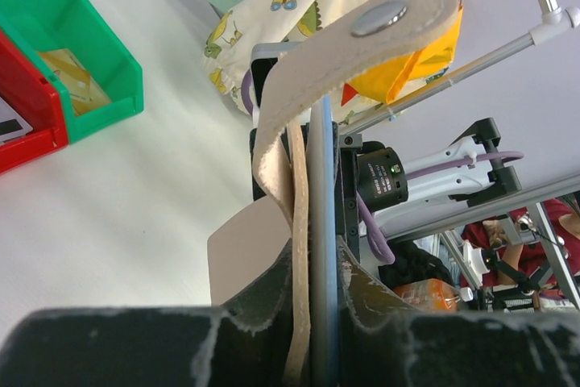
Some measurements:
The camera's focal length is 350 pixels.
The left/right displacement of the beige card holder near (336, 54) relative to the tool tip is 0.005 meters to the right.
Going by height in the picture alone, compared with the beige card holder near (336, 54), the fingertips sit lower.
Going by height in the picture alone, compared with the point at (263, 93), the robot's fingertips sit lower.
